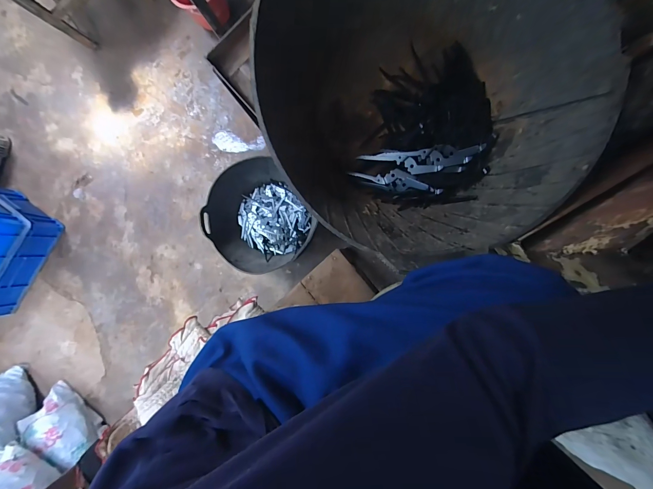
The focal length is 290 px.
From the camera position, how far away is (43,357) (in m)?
1.456

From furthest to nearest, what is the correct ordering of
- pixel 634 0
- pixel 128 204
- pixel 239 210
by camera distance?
pixel 128 204 → pixel 239 210 → pixel 634 0

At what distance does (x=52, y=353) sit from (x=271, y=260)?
1.323 m

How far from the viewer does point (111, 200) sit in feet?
4.419

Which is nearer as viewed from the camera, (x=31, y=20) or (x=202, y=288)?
(x=202, y=288)

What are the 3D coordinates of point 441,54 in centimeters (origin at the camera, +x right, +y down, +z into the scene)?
(19.6, -32.5, 48.8)

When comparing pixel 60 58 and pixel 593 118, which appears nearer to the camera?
pixel 593 118

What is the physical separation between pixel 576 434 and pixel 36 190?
7.157 feet

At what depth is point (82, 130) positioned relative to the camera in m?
1.368

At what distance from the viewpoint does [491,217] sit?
40.7 cm

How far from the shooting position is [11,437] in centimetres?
124.7

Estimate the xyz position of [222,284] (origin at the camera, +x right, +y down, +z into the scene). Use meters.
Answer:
(-0.457, 0.177, 1.257)

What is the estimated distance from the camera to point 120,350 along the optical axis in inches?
53.36

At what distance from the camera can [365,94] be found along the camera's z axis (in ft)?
1.694

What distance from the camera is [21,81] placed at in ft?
4.725

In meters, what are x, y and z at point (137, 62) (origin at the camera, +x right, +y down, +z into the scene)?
(-0.870, -0.842, 1.320)

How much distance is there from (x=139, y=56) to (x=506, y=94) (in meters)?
1.578

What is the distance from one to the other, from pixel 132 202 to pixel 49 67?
829mm

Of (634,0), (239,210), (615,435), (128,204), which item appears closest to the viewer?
(634,0)

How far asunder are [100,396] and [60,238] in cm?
79.5

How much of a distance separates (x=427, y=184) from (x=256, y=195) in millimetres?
837

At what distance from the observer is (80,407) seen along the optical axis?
1.351 meters

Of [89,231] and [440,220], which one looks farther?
[89,231]
